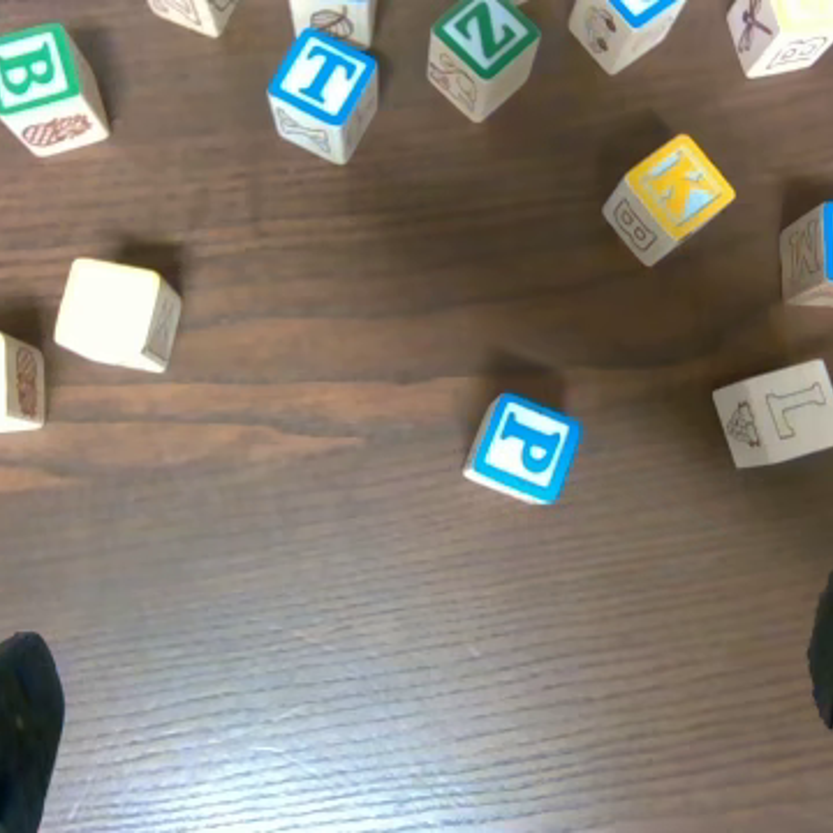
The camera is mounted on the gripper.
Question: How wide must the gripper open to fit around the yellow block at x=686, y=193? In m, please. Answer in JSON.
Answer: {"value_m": 0.028}

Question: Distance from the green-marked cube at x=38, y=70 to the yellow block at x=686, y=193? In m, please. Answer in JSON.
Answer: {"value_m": 0.232}

